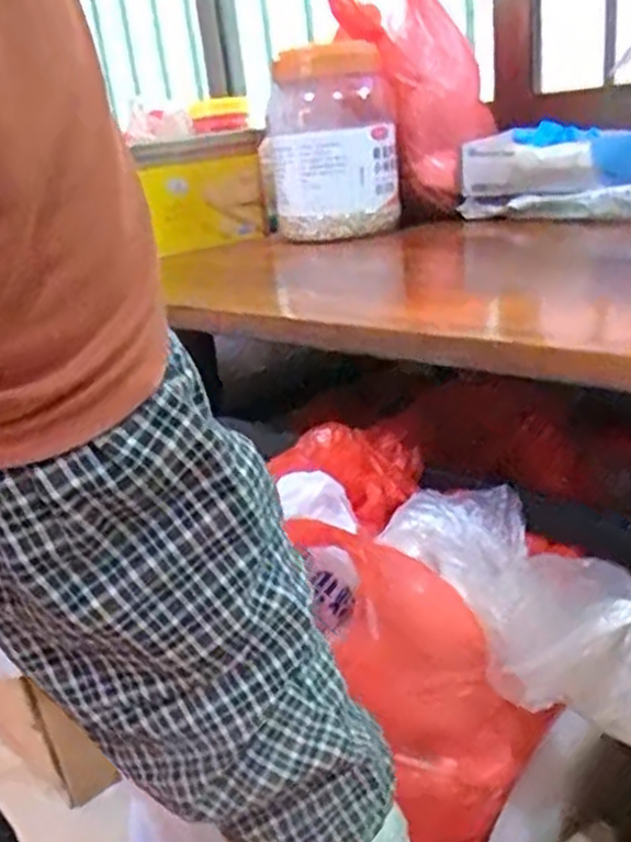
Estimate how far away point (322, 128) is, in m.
0.840
